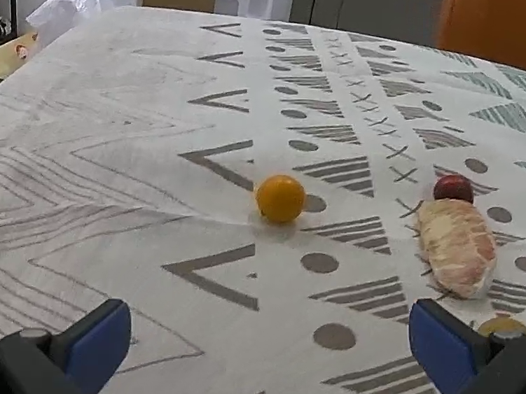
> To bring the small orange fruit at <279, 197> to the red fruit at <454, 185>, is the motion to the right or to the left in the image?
Right
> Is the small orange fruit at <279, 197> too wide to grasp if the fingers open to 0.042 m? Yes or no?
No
